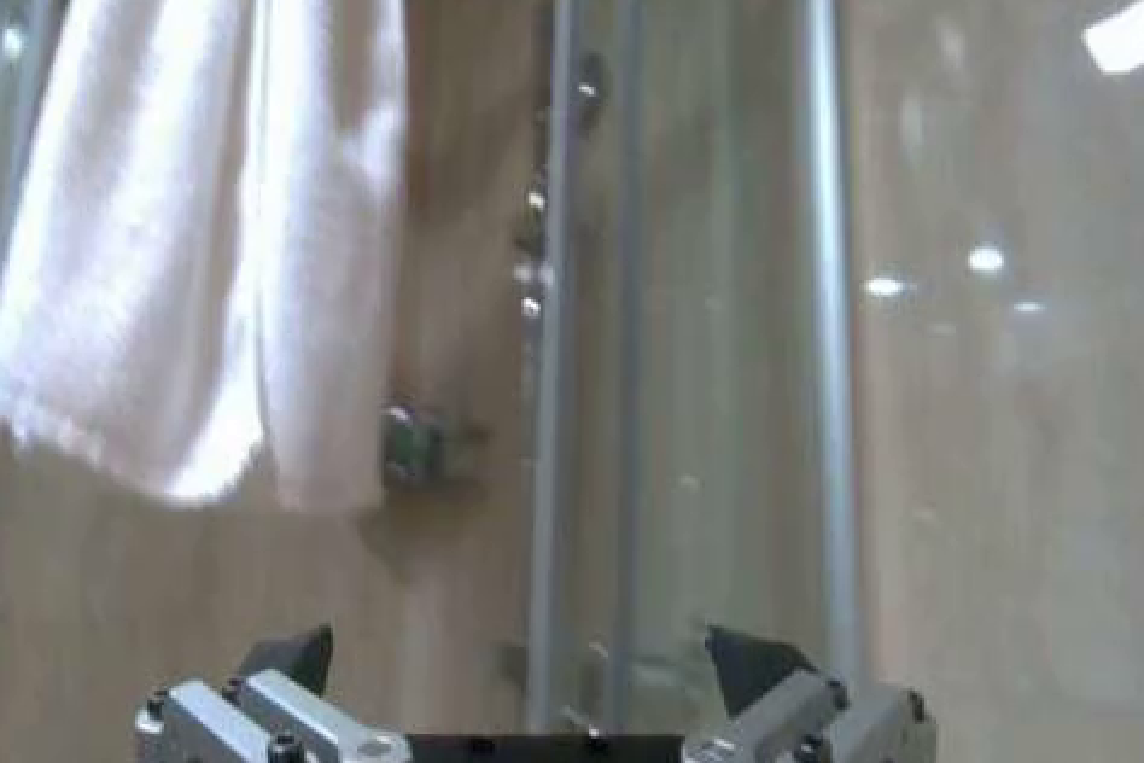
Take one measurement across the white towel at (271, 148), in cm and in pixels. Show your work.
Physical span ≈ 21.8 cm
Edges: (37, 131), (400, 158)
Span in pixels = sqrt((400 - 37)^2 + (158 - 131)^2) = 364 px
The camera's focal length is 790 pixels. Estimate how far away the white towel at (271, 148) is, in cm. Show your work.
Depth = focal length * physical span / span in pixels = 790 * 21.8 / 364 = 47.3 cm
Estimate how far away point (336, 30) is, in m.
0.53
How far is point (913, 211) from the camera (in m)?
0.86
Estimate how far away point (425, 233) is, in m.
1.64
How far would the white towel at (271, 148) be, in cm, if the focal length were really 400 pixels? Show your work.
Depth = focal length * physical span / span in pixels = 400 * 21.8 / 364 = 24.0 cm
